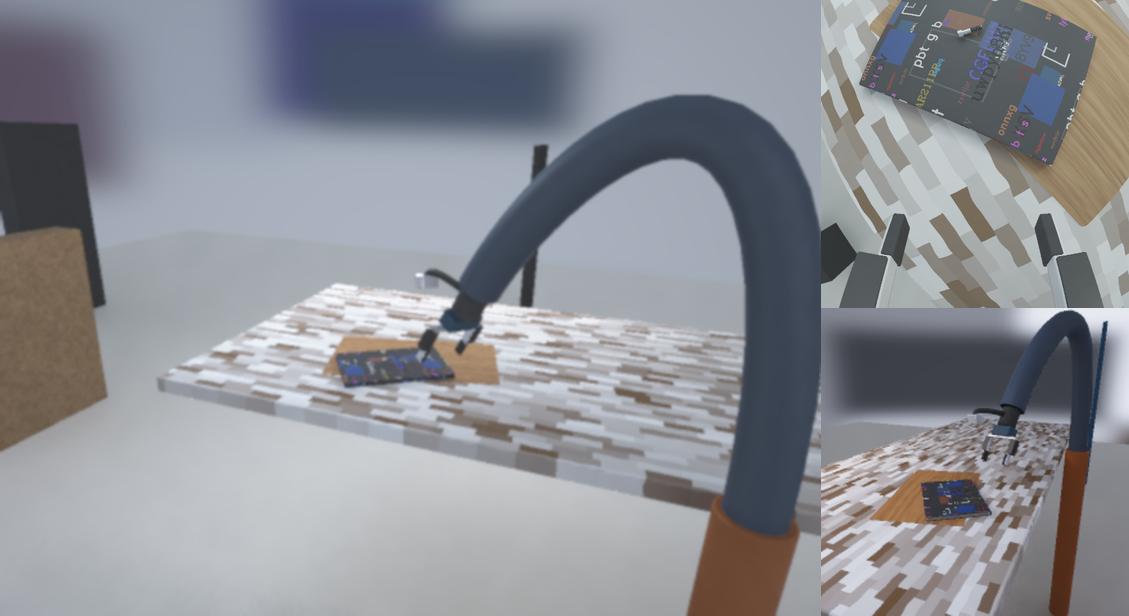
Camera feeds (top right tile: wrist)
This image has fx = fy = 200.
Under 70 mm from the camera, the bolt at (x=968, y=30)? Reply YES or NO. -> NO
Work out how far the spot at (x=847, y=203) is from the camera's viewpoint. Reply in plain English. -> That's 1047 mm.
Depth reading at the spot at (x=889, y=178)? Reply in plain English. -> Approximately 191 mm.
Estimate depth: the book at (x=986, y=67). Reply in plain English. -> It's about 163 mm away.
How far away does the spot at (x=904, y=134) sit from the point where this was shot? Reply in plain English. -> Close to 185 mm.
